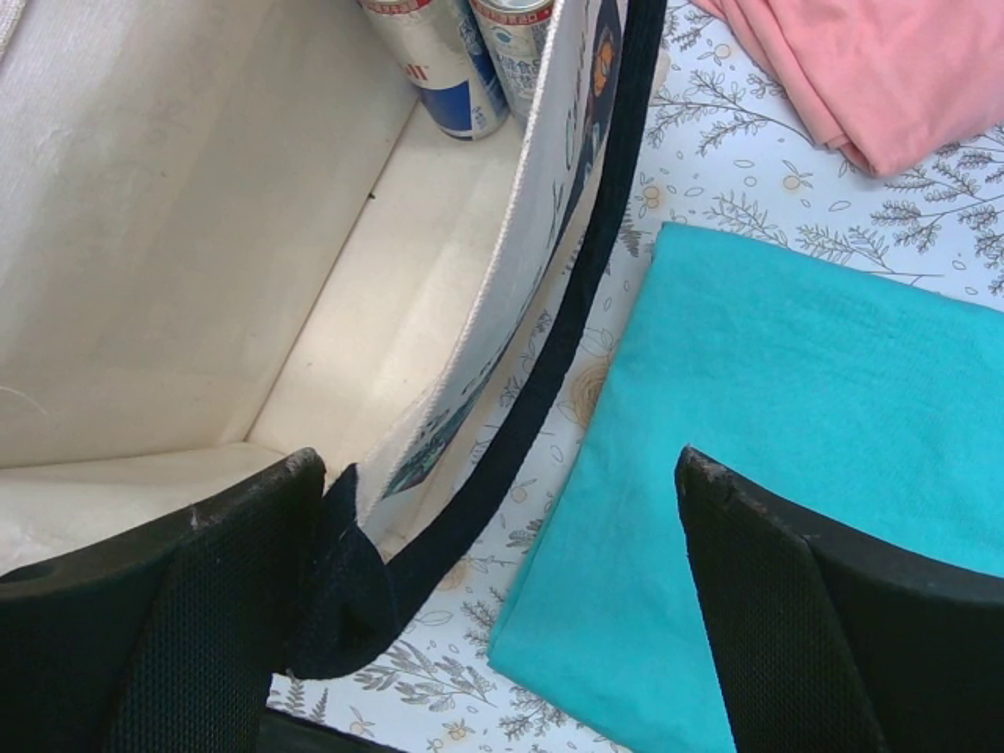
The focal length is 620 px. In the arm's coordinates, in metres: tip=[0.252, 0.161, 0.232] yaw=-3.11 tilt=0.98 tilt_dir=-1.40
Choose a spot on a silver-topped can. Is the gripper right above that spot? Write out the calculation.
Silver-topped can: pixel (513, 24)
Going straight down, the gripper lands at: (574, 450)
Offset right in the picture ≈ -0.013 m
Offset up in the picture ≈ 0.179 m
Picture right, in the arm's axes = (cos(yaw), sin(yaw)) = (cos(-3.11), sin(-3.11)) = (-1.000, -0.032)
Picture up, in the arm's axes = (-sin(yaw), cos(yaw)) = (0.032, -1.000)
Move = offset right · picture right + offset up · picture up = -0.013 · (-1.000, -0.032) + 0.179 · (0.032, -1.000) = (0.019, -0.179) m
Target = tip + move = (0.252, 0.161) + (0.019, -0.179) = (0.271, -0.018) m
Length of the move = √(0.019² + (-0.179)²) = 0.180 m
Lined up (within 0.02 m)? 0.180 ≥ 0.02, so no
